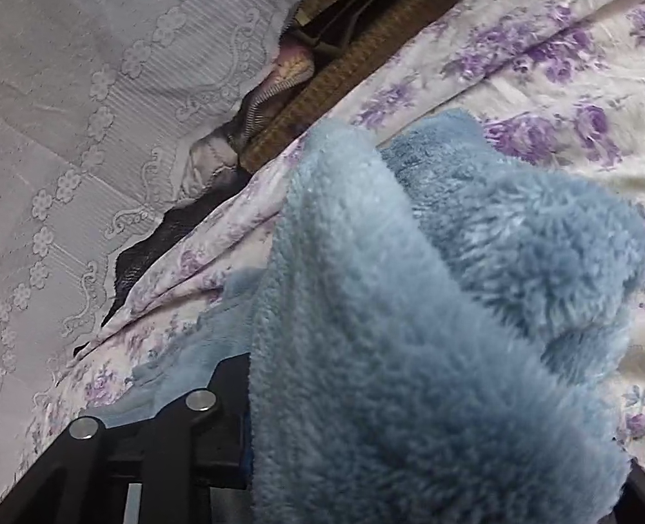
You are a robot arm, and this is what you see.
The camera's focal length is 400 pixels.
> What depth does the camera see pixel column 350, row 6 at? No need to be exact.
Depth: 0.43 metres.
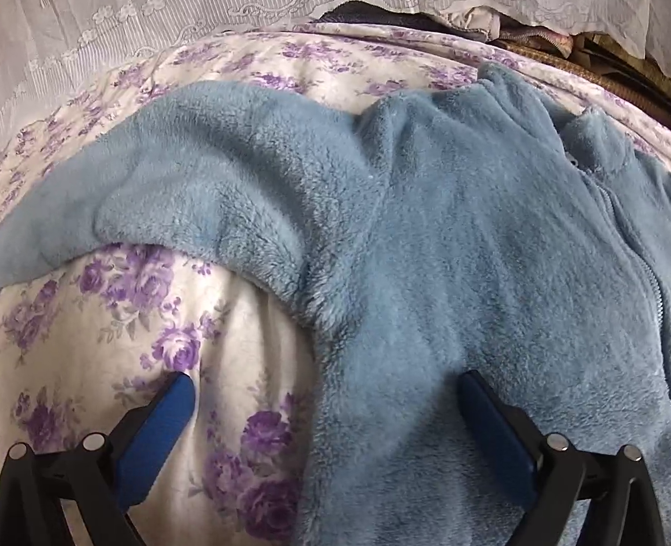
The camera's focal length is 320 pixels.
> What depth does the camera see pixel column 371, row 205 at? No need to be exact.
Depth: 0.12 metres.
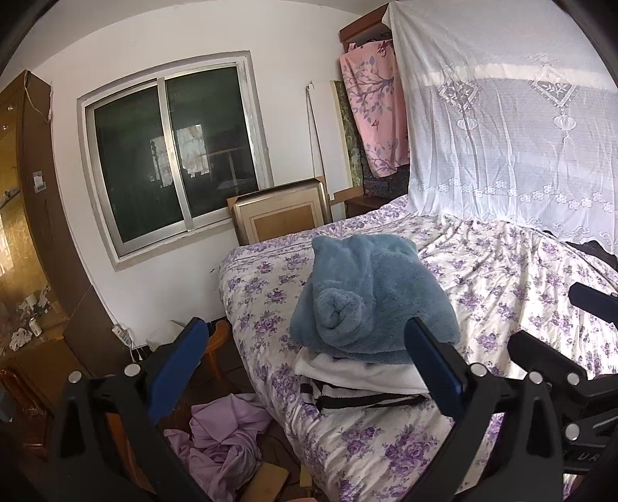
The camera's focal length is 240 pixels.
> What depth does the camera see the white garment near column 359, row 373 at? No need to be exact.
Depth: 0.23 metres.
